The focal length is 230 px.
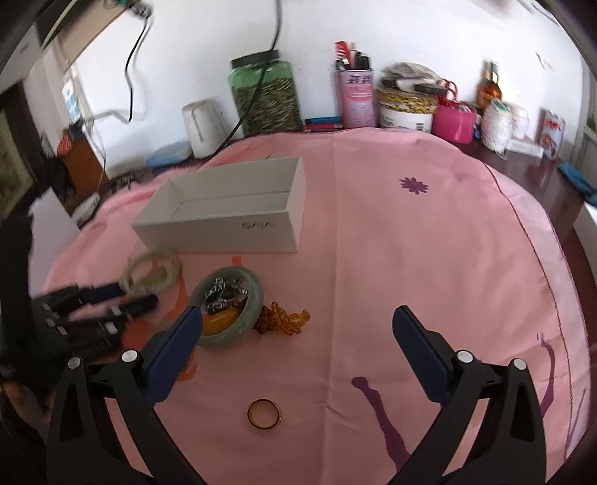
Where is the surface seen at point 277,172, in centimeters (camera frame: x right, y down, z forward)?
(-2.1, -8.0, 24.5)

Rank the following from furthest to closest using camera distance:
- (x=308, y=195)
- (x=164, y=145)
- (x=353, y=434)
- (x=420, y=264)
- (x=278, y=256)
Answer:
(x=164, y=145) → (x=308, y=195) → (x=278, y=256) → (x=420, y=264) → (x=353, y=434)

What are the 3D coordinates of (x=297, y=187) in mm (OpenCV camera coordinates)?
(1, -54, 213)

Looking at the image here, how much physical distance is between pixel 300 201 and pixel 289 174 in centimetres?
4.4

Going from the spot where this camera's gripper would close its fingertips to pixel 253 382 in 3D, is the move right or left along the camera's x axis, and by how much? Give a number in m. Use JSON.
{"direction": "left", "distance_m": 0.029}

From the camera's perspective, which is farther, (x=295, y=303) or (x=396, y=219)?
(x=396, y=219)

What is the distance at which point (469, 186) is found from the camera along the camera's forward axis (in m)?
0.216

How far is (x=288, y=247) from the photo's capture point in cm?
19.6

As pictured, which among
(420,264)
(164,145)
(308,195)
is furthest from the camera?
(164,145)

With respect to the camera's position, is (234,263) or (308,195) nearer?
(234,263)

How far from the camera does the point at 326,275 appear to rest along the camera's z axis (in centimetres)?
17.9

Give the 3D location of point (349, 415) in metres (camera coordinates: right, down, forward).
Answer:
(0.031, 0.102, 0.106)

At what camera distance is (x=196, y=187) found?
0.276 meters

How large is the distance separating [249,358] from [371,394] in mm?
85

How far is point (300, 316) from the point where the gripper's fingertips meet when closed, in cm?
1.6

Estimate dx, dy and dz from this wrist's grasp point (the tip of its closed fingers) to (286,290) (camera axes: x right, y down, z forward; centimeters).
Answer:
(-0.9, -0.1, 4.7)

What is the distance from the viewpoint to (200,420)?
0.369 feet

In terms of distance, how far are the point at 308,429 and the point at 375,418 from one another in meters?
0.040

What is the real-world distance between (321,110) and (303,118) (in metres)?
0.038

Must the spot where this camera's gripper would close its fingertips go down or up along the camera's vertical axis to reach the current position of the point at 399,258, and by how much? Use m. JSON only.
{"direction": "up", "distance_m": 0.025}

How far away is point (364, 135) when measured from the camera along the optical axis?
323mm

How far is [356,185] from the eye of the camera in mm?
251

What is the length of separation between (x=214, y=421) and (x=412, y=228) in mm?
225

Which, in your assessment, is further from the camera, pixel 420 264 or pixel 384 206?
pixel 384 206

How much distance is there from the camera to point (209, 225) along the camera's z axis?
0.190 metres

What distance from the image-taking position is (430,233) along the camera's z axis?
0.186 m

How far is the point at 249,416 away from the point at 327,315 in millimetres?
89
